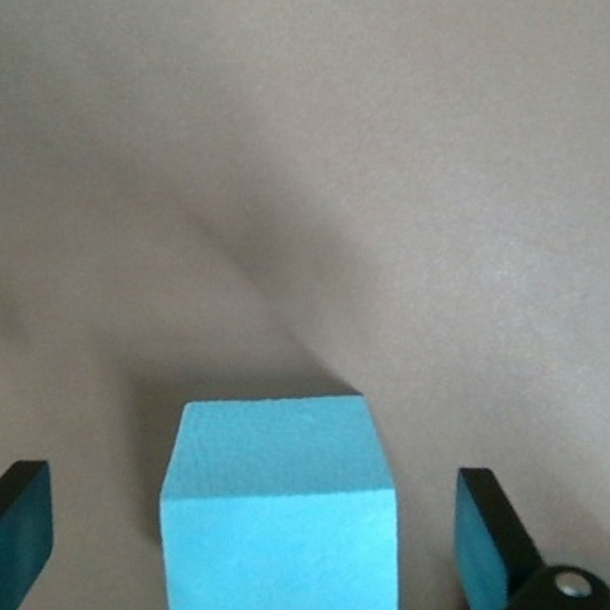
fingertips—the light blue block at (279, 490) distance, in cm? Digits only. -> 0.7
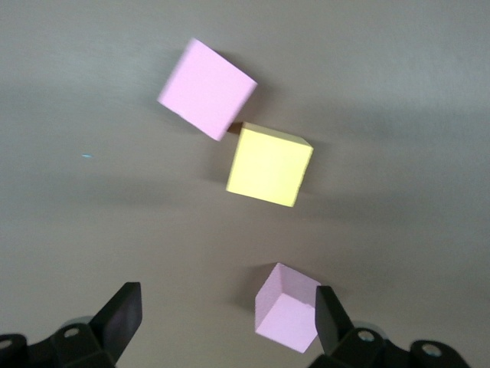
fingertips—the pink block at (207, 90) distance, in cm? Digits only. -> 16.5
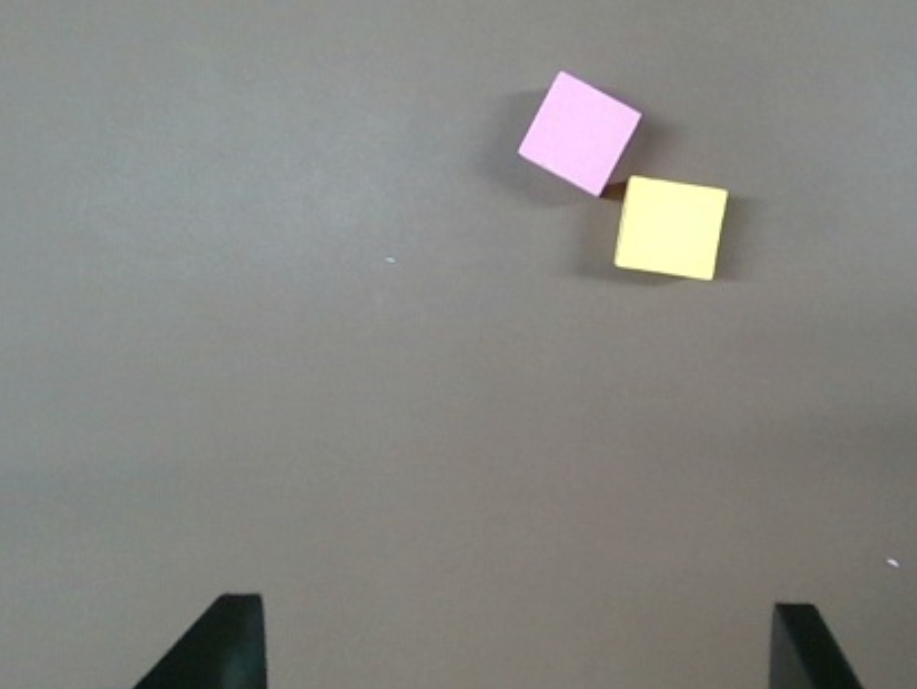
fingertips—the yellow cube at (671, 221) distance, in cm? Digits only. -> 42.5
